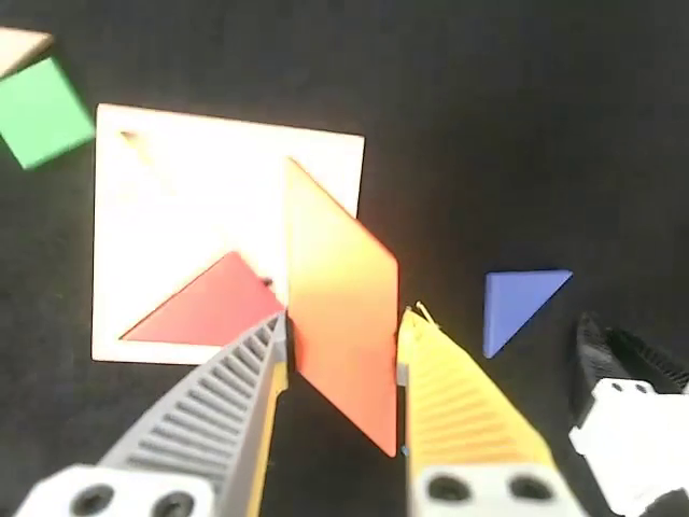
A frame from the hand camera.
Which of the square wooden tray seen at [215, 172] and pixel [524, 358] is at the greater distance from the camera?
pixel [524, 358]

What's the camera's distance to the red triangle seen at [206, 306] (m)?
0.252

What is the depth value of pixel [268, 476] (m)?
0.276

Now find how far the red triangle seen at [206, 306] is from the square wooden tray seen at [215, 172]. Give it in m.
0.068

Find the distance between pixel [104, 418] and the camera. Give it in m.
0.253

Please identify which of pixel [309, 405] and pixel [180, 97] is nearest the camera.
pixel [180, 97]

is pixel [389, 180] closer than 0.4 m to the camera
Yep

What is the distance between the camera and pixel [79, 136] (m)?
0.226

